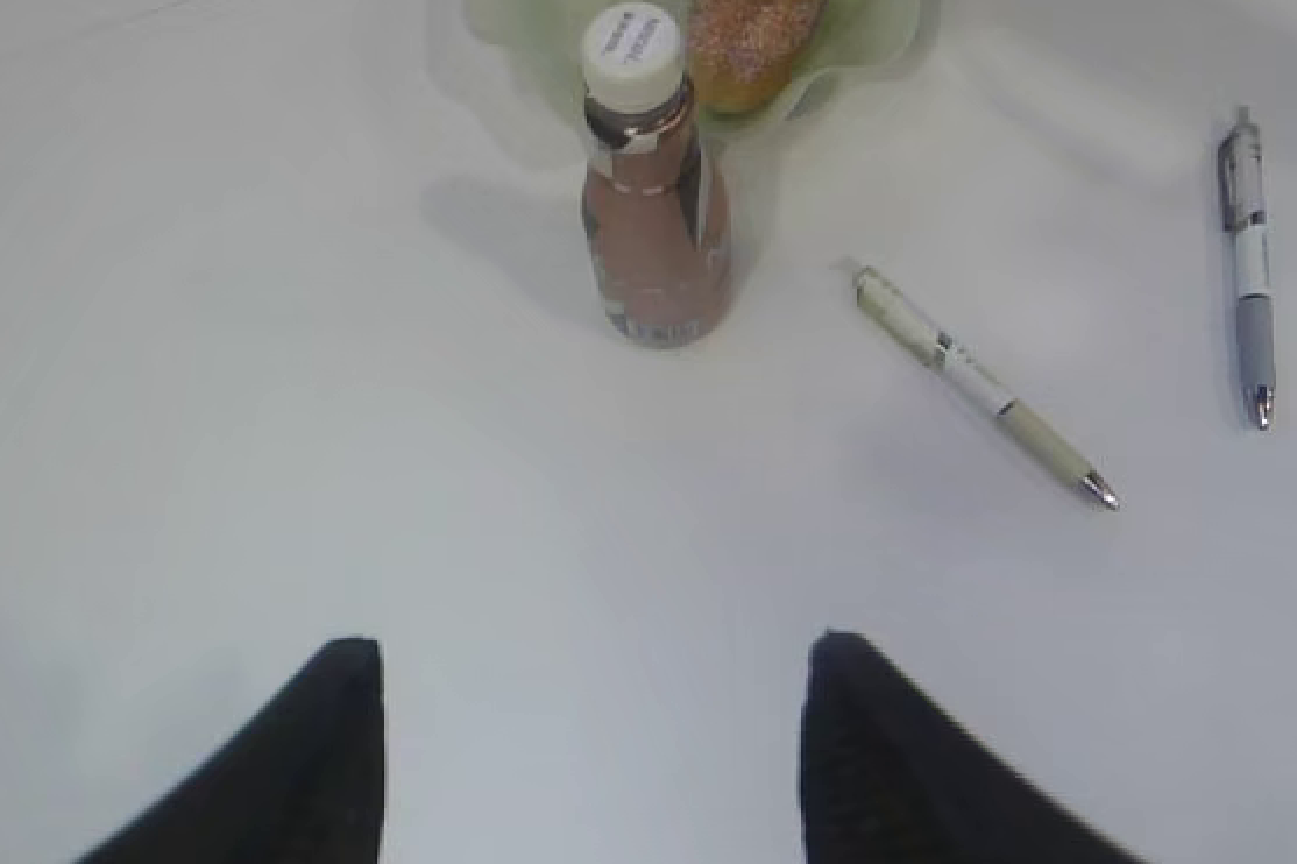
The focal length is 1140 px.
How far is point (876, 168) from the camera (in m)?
0.519
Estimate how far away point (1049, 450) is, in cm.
44.8
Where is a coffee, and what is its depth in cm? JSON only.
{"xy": [650, 201], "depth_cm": 40.8}
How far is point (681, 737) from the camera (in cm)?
43.6
